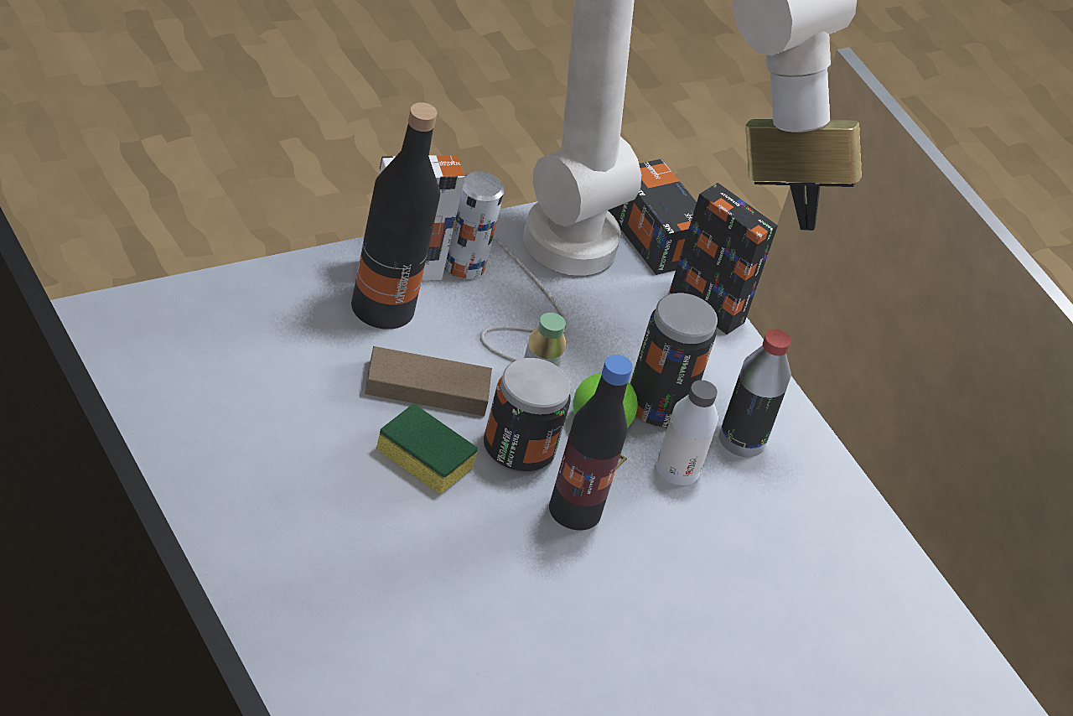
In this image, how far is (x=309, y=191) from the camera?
4390mm

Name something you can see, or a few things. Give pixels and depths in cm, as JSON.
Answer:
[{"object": "box", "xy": [723, 255], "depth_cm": 314.3}, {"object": "bottle", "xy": [757, 396], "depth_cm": 298.8}]

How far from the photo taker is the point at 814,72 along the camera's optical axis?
110.30 inches

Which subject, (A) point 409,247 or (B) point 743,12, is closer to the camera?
(B) point 743,12

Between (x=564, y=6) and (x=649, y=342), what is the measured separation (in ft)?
6.616

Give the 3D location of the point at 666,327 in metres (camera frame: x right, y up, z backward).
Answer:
(0.146, 0.035, -2.964)

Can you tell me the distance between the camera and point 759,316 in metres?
3.699

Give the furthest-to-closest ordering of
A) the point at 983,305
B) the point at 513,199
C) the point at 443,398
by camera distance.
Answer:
the point at 513,199 > the point at 983,305 > the point at 443,398

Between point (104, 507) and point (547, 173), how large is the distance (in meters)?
1.089

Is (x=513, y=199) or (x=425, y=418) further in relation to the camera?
(x=513, y=199)

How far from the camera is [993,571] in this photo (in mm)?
3337

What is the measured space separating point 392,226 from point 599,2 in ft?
1.154

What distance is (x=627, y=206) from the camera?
3.277 metres

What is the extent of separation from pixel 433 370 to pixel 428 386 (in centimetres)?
2.8

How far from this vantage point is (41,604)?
2433mm

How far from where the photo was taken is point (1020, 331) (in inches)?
125.55

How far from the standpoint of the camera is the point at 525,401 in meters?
2.894

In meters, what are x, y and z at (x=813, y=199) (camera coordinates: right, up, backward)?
(0.304, 0.174, -2.884)
